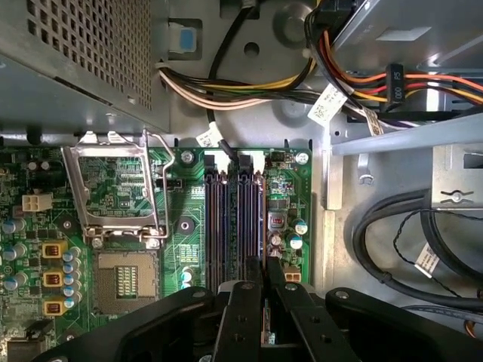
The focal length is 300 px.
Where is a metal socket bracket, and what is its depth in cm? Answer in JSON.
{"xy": [146, 226], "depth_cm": 18.4}
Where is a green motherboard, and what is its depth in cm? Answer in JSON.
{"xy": [66, 284], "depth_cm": 18.8}
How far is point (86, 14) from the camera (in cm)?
8.7
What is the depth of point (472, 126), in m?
0.08
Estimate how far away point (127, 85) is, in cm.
12.2
